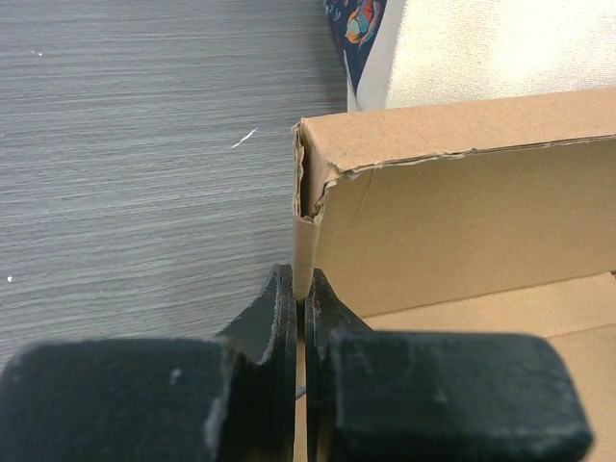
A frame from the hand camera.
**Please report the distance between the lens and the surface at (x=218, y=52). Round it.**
That's 30 centimeters.

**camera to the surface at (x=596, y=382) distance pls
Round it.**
About 20 centimeters from the camera.

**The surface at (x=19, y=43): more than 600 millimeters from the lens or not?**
No

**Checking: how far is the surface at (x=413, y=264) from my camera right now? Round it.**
17 centimeters from the camera.

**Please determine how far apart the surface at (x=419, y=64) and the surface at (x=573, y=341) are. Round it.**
Just about 17 centimeters.

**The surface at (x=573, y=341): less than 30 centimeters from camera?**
Yes

